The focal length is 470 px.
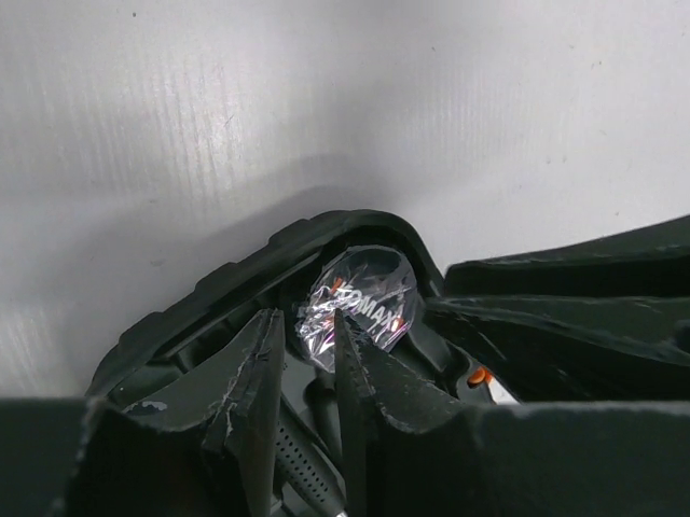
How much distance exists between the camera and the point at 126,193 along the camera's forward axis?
15.8cm

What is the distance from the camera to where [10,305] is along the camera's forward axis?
0.489 feet

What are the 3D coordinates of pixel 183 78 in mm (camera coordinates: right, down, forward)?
(-56, -62, 156)

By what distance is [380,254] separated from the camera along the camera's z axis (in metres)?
0.180

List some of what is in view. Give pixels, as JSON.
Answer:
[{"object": "film-wrapped disc", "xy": [363, 295]}]

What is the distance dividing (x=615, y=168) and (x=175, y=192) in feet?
0.819

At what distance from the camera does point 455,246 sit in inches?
9.54

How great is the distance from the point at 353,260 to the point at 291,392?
0.064 m

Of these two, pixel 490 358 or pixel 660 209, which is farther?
pixel 660 209

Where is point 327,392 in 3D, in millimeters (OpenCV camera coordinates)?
(-9, 58, 201)

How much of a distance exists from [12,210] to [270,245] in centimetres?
8.8

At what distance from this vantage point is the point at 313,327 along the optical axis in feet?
0.569

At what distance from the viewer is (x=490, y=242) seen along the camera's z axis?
254 mm

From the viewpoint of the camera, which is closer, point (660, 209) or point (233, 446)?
point (233, 446)

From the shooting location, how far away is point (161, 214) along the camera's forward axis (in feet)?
0.544

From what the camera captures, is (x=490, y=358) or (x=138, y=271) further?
(x=138, y=271)

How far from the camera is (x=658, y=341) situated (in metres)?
0.103

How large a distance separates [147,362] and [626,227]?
0.293 metres
